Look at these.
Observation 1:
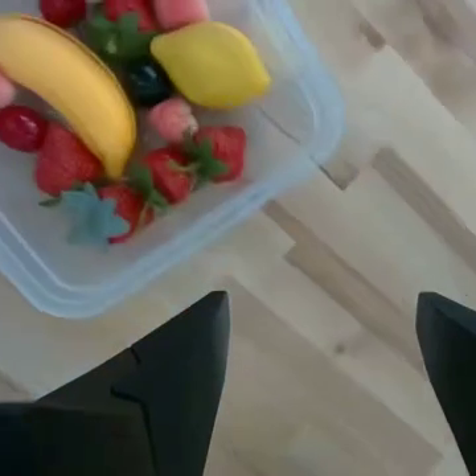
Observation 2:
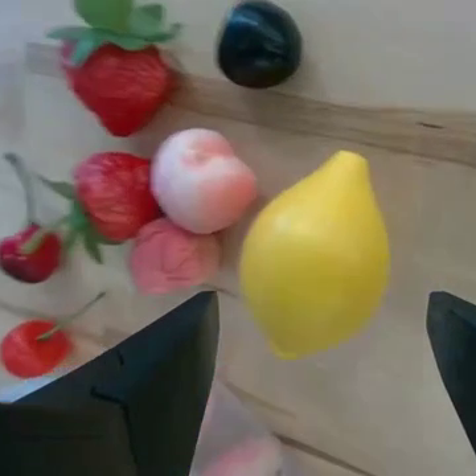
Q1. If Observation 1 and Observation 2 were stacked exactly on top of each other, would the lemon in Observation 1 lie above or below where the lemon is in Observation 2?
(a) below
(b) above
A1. (b) above

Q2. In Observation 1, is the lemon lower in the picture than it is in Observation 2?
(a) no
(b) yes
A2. (a) no

